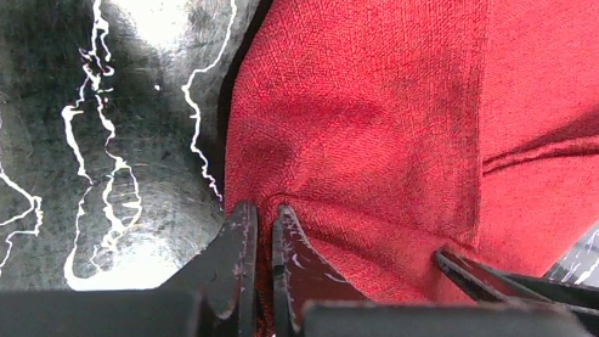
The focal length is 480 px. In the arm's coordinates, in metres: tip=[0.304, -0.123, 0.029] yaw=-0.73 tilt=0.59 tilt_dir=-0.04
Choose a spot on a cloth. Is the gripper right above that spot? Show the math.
Cloth: at (450, 80)
Where the gripper would land: (269, 213)
Gap right in the picture ≈ 0.079 m
Gap up in the picture ≈ 0.028 m
Picture right, in the arm's axes = (cos(yaw), sin(yaw)) = (cos(-0.73), sin(-0.73)) = (0.745, -0.667)
Picture up, in the arm's axes = (-sin(yaw), cos(yaw)) = (0.667, 0.745)
Move = gap right · picture right + gap up · picture up = 0.079 · (0.745, -0.667) + 0.028 · (0.667, 0.745) = (0.078, -0.032) m
New position = tip + move = (0.304, -0.123) + (0.078, -0.032) = (0.382, -0.155) m
Distance to move = √(0.078² + (-0.032)²) = 0.084 m
Lined up (within 0.02 m)? 0.084 ≥ 0.02, so no
